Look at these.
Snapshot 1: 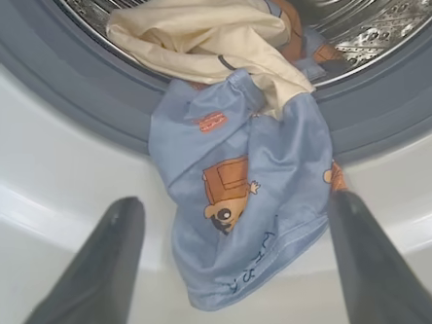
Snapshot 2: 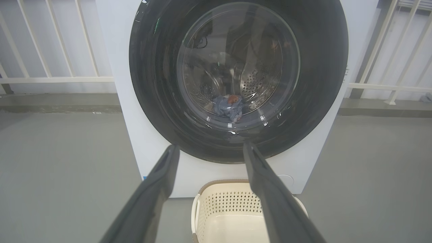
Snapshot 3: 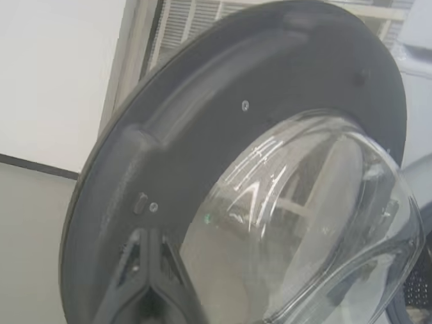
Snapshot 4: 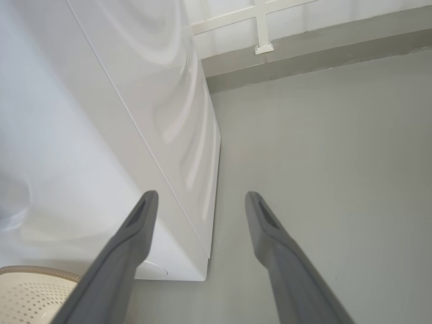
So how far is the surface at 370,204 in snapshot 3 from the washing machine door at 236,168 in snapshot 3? The straight-line distance between the surface at 370,204 in snapshot 3 and the washing machine door at 236,168 in snapshot 3 is 5.4 in.
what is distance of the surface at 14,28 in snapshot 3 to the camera The surface at 14,28 in snapshot 3 is at a depth of 56.1 in.
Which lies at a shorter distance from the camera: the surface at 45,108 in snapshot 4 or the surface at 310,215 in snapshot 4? Of the surface at 45,108 in snapshot 4 and the surface at 310,215 in snapshot 4, the shallower in depth is the surface at 45,108 in snapshot 4.
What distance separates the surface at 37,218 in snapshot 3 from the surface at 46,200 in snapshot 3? The 3D distance between the surface at 37,218 in snapshot 3 and the surface at 46,200 in snapshot 3 comes to 7.9 in.
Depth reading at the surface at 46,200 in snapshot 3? The camera sees the surface at 46,200 in snapshot 3 at a depth of 51.2 in.
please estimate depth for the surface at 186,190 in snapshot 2 Relative to the camera, the surface at 186,190 in snapshot 2 sits at a depth of 23.5 in.
